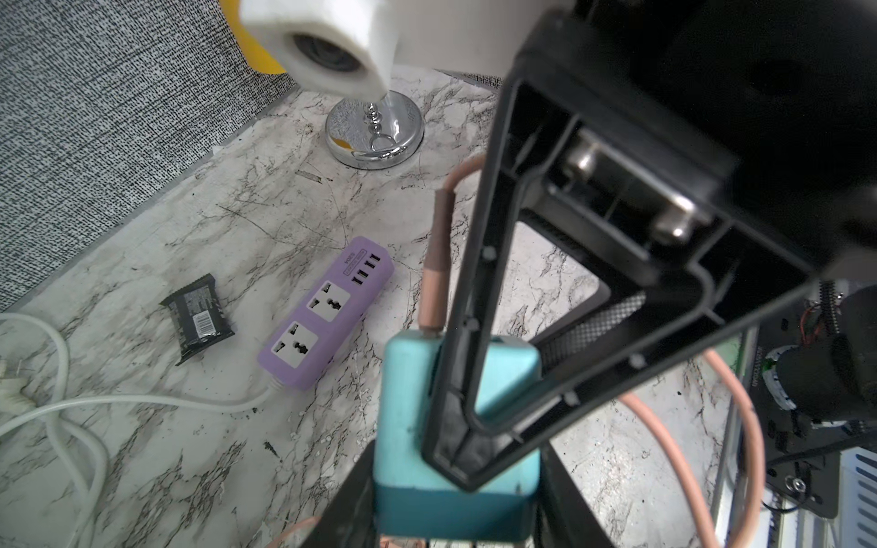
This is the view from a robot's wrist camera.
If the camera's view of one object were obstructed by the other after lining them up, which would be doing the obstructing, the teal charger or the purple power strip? The teal charger.
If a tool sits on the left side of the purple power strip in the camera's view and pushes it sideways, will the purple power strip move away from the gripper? No.
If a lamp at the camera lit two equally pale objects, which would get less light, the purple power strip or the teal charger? The purple power strip.
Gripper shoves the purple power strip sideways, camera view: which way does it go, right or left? Left.
